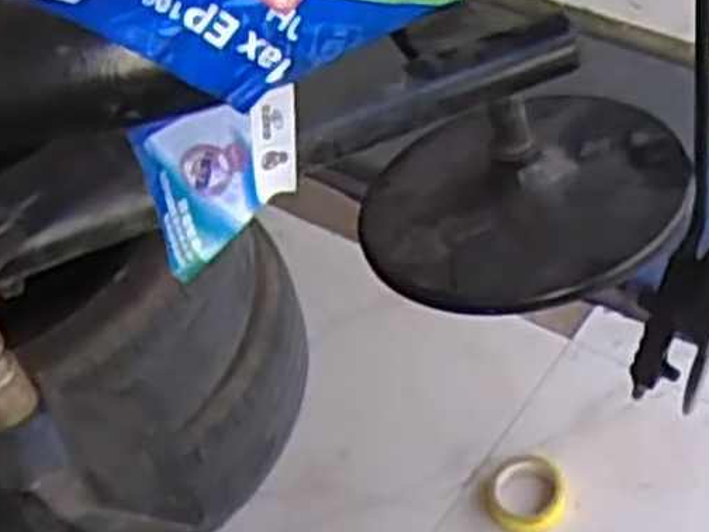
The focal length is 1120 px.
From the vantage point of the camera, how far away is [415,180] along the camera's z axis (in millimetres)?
810

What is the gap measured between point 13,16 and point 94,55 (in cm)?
3.2

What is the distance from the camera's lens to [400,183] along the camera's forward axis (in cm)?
81.5

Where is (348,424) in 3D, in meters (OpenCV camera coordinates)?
(-0.002, 0.221, 1.616)

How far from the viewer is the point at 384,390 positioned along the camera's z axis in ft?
5.343

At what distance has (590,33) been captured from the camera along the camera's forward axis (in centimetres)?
208.4

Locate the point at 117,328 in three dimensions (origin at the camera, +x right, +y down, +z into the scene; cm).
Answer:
(-25.1, 6.6, 128.3)

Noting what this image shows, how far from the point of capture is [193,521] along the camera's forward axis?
63.4cm

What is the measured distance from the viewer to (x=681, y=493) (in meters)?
1.469

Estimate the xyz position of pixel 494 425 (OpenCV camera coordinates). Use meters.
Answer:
(0.206, 0.228, 1.616)

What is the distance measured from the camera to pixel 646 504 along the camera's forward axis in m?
1.464

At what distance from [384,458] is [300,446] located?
0.389 feet

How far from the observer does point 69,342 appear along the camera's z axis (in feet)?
4.200

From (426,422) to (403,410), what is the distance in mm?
40

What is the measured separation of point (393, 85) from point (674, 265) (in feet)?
0.925

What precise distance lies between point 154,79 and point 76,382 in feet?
2.894

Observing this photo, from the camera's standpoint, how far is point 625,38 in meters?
2.083

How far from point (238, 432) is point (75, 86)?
1.079 meters
